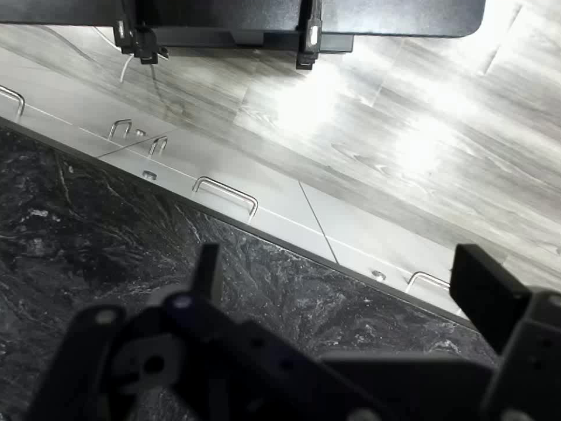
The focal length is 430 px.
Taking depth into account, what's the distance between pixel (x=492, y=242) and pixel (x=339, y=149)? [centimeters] 25
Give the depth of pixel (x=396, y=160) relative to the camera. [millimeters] 564
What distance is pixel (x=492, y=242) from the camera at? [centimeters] 60
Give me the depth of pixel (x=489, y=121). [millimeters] 557
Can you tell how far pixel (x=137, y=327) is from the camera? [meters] 0.11
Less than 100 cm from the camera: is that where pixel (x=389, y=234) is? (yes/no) Yes.
